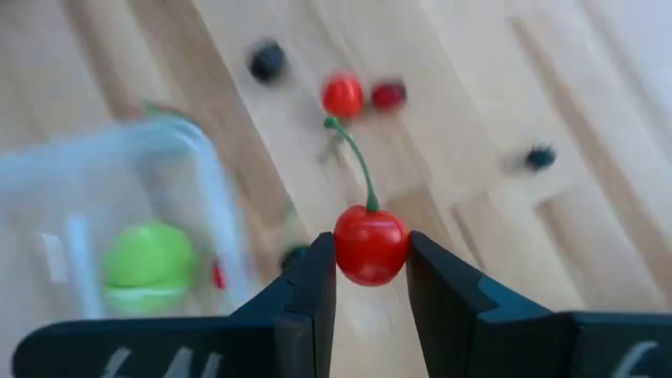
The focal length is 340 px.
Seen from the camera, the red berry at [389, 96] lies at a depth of 21 cm.
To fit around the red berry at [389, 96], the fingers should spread 2 cm.
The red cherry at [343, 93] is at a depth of 21 cm.
